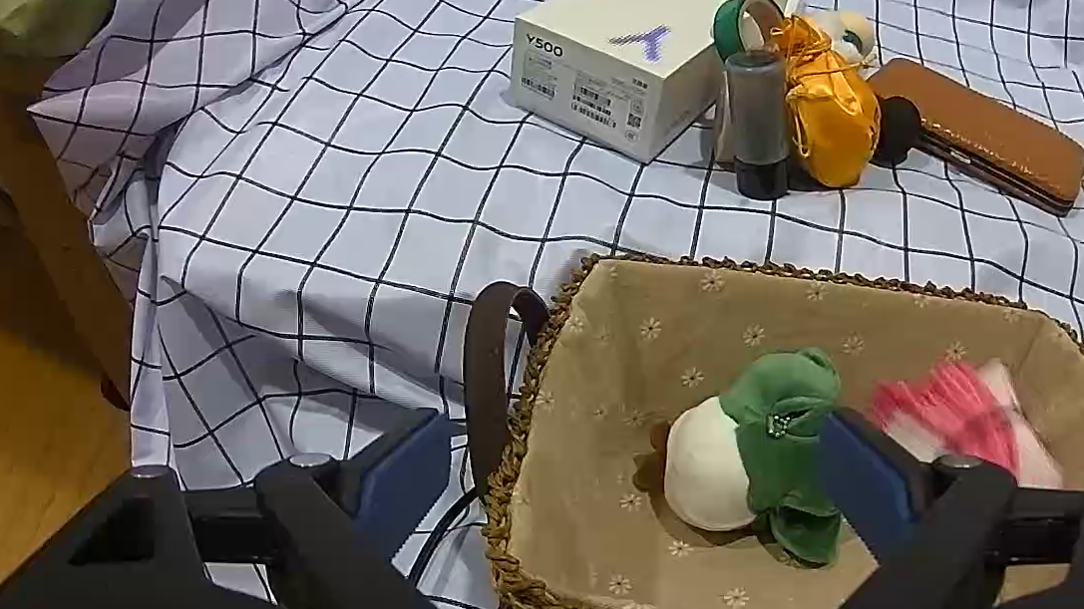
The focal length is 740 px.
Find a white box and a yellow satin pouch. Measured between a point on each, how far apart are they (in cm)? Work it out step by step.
White box: at (613, 59), depth ≈ 35.9 cm
Yellow satin pouch: at (835, 122), depth ≈ 34.8 cm
Offset in the image plane ≈ 11.2 cm
Depth offset = 35.9 - 34.8 = 1.1 cm
Distance = √(offset in the image plane² + depth offset²) = √(11.2² + 1.1²) = 11.3 cm
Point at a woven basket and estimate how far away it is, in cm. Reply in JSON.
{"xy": [635, 338], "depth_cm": 32.5}
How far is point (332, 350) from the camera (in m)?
0.32
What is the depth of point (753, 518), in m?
0.28
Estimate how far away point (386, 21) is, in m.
0.45
